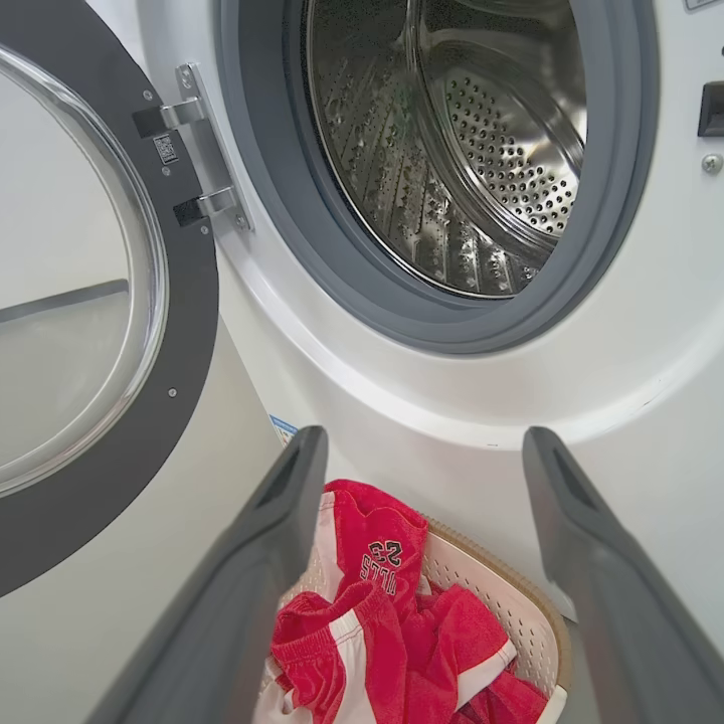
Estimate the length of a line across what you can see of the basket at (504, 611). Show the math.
True size ≈ 17.9 cm
Endpoints: (434, 520), (566, 690)
Apparent size = sqrt((566 - 434)^2 + (690 - 520)^2) = 215 px
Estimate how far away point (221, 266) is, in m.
0.531
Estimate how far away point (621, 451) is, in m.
0.322
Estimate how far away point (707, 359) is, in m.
0.253
